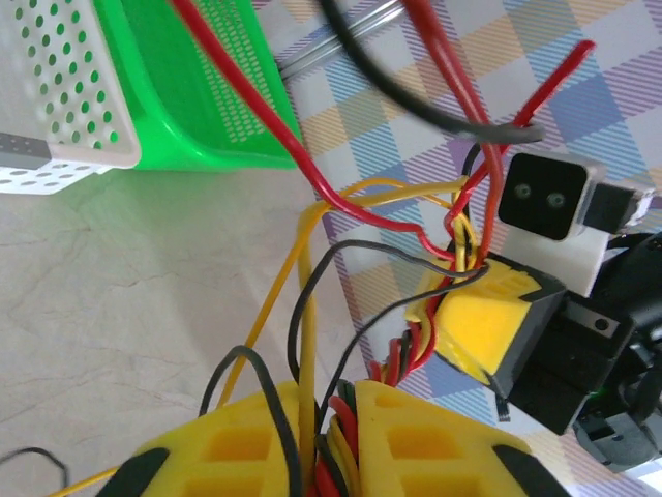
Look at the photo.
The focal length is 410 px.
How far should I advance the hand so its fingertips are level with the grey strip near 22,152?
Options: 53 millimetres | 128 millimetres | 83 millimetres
128 millimetres
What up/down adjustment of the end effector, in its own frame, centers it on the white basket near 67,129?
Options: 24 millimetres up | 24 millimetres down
24 millimetres up
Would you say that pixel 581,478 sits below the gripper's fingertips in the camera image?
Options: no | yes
yes
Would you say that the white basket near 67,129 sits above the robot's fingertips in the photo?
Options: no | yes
yes
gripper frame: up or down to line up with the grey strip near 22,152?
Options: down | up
up
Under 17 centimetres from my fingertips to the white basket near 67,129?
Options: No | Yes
No
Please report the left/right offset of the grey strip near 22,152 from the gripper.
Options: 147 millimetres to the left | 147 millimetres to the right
147 millimetres to the left
